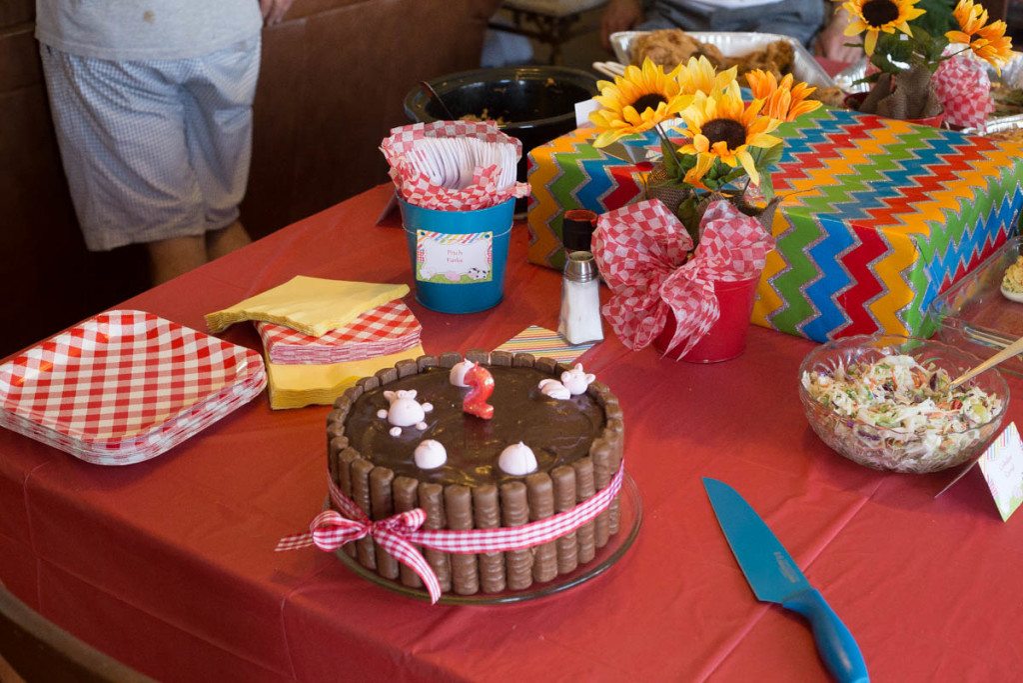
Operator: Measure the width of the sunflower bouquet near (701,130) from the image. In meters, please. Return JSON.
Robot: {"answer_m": 0.19}
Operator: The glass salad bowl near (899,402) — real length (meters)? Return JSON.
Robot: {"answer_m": 0.20}
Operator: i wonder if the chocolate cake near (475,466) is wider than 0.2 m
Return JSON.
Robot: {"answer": true}
